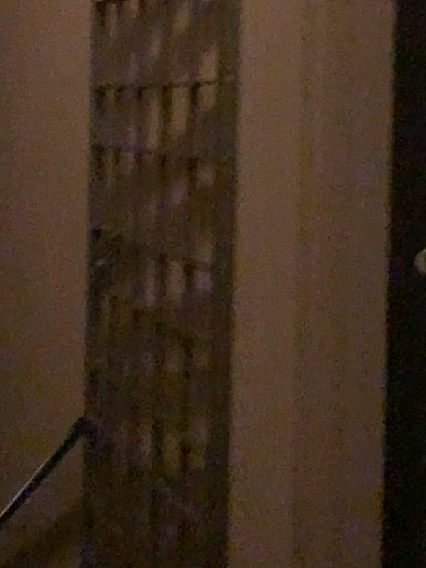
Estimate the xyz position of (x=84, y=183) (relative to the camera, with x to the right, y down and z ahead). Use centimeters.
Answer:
(-39, -30, 295)

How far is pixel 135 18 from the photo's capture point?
7.63 ft

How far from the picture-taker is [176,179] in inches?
82.3

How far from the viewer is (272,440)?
1628 mm

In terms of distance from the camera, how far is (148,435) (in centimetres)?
232

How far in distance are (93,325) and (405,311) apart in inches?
49.9

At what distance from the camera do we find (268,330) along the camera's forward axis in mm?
1614

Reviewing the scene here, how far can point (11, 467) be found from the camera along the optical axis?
13.5ft

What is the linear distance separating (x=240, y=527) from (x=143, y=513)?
0.55 m

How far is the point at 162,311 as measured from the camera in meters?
2.19

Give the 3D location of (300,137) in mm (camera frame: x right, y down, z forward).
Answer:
(139, -233, 1541)

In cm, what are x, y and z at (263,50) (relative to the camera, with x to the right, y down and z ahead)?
(8, -39, 160)

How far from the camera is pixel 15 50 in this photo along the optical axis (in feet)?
12.8

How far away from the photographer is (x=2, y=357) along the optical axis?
4066 mm
